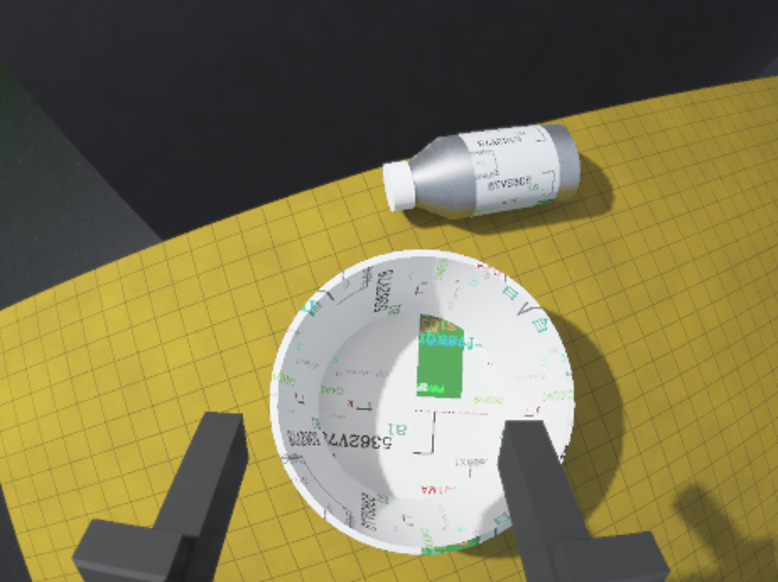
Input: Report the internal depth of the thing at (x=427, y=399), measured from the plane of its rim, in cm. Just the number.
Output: 7
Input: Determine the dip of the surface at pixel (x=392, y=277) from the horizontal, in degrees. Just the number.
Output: 78
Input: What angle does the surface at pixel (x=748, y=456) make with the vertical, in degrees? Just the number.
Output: 90
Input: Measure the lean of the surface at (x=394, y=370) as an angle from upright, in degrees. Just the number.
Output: 90
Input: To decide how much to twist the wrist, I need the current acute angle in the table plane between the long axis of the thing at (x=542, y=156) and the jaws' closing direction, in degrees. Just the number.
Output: 14
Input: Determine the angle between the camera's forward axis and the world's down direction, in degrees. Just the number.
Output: 15
